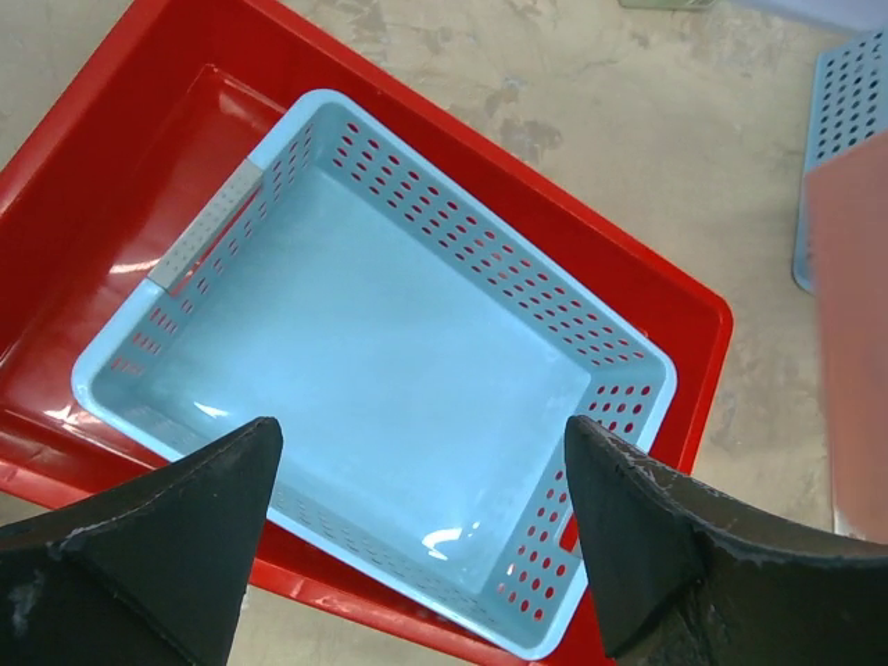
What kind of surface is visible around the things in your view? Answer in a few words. A mottled, worn grey-beige surface, like concrete.
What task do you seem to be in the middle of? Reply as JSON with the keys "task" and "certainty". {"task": "picking up or placing a container with the gripper", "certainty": "low"}
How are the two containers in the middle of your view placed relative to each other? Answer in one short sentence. The light blue basket is inside the red bin.
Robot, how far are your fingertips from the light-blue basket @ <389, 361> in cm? 24.2
